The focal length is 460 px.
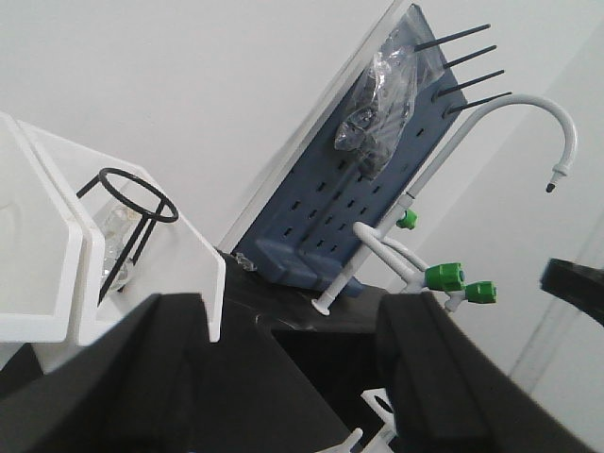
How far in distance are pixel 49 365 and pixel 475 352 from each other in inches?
14.48

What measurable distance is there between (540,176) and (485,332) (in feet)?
1.460

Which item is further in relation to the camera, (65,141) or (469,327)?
(469,327)

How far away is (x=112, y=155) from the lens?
61.6 cm

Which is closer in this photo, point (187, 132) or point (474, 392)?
point (474, 392)

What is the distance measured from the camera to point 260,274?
0.824 meters

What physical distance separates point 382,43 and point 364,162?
7.93 inches

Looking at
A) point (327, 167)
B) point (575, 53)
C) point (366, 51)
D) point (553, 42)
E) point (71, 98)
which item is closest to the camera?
point (71, 98)

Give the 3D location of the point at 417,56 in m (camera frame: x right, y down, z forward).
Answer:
(0.233, -0.267, 0.819)

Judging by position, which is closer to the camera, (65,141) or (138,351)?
(138,351)

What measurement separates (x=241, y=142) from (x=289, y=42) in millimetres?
170

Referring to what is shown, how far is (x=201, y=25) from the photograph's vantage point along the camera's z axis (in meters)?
0.586

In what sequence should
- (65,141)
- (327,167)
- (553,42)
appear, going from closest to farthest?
(65,141) → (327,167) → (553,42)

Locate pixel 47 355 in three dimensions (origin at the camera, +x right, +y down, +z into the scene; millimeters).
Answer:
(-182, 113, 361)

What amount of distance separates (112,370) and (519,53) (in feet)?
4.017

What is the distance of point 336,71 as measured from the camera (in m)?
0.781

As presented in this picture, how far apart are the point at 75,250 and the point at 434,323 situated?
0.938 feet

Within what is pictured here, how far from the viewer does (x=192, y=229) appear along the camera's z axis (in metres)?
0.479

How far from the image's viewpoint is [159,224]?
1.629 ft

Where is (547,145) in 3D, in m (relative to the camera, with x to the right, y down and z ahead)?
(0.713, -0.170, 1.266)

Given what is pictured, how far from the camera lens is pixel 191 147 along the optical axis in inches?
27.30

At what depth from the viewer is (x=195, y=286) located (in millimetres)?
456

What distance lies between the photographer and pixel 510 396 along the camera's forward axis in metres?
0.077
